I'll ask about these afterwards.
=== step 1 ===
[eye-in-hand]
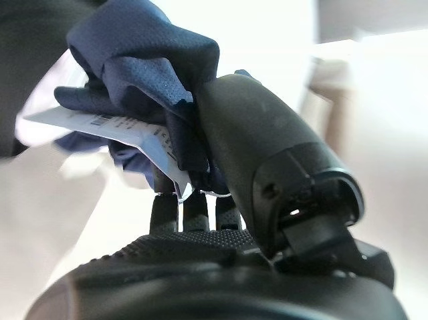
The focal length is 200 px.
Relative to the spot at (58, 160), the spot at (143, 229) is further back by 19.1 centimetres.
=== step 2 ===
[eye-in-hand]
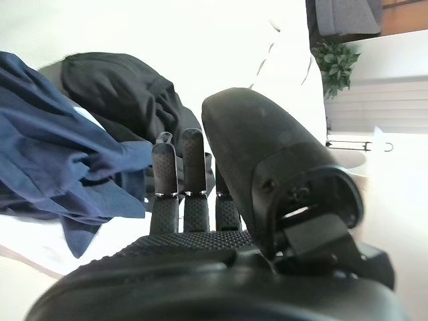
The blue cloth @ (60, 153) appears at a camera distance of 23.0 centimetres.
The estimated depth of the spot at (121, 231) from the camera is 41.5 centimetres.
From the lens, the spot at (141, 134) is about 37.3 centimetres away.
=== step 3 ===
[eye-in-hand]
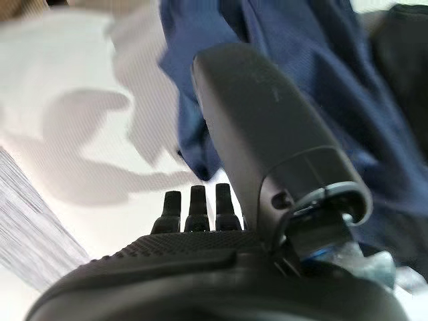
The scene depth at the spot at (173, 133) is 29.0 centimetres.
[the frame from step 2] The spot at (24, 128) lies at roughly 21.0 centimetres from the camera.
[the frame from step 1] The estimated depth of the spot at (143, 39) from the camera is 7.9 centimetres.
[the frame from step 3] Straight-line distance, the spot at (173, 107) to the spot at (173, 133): 3.6 centimetres.
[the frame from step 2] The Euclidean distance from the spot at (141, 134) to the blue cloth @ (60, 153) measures 15.4 centimetres.
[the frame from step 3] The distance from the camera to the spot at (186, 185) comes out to 31.3 centimetres.
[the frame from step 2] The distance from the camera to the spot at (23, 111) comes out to 20.7 centimetres.
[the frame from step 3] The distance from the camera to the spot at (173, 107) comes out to 28.6 centimetres.
